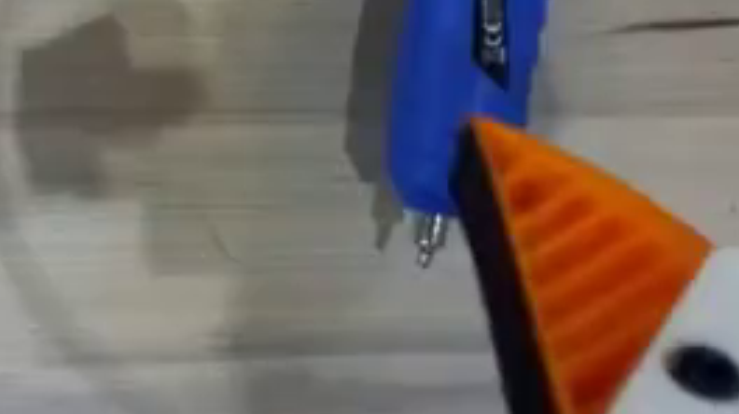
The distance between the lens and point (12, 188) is 14.0 in.
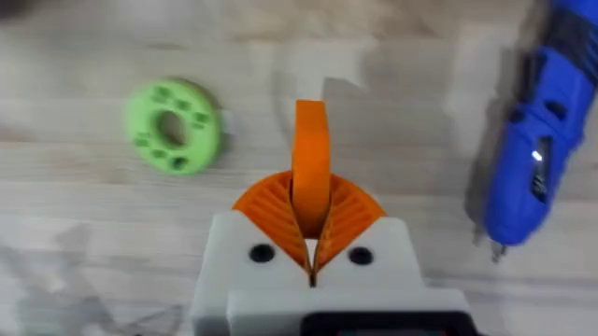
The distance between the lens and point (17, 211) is 15.8 in.
